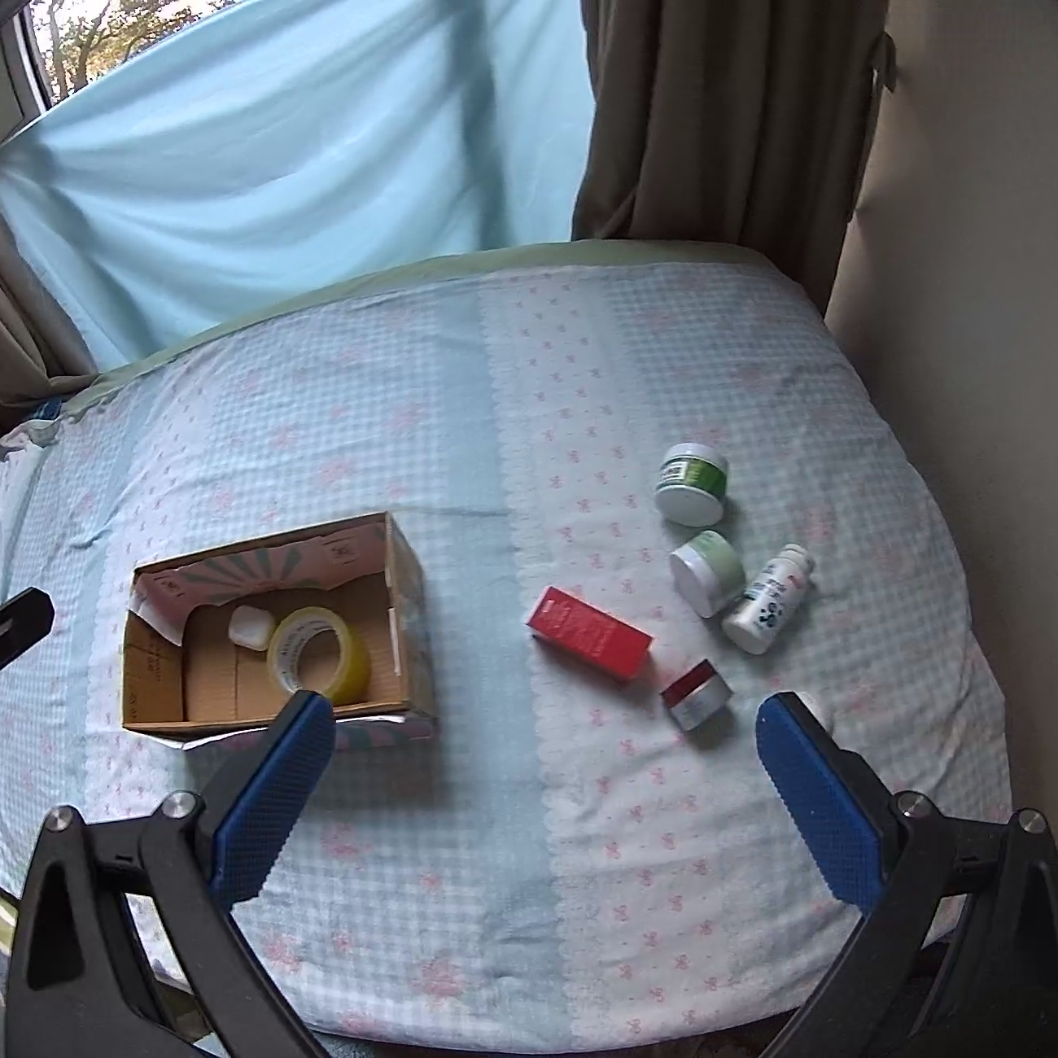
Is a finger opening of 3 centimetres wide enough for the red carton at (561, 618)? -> Nope
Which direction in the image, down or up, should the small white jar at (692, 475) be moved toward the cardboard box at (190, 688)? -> down
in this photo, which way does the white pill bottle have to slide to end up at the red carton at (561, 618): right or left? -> left
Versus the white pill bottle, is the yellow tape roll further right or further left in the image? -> left
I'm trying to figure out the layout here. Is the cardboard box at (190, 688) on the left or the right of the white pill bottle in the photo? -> left
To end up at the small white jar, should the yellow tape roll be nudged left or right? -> right
